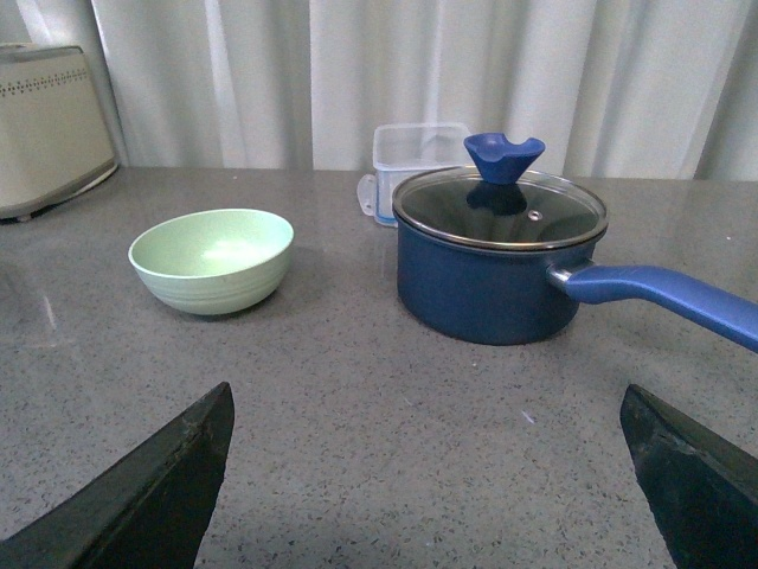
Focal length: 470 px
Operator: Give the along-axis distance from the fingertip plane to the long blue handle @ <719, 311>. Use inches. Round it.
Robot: 5 inches.
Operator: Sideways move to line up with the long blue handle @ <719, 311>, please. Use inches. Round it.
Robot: 7 inches to the right, roughly.
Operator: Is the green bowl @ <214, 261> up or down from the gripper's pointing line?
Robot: Move down.
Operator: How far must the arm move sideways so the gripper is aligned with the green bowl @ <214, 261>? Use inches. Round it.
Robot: I'd say 7 inches to the left.
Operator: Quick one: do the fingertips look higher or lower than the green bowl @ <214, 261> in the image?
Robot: In the image, the fingertips appear lower than the green bowl @ <214, 261>.
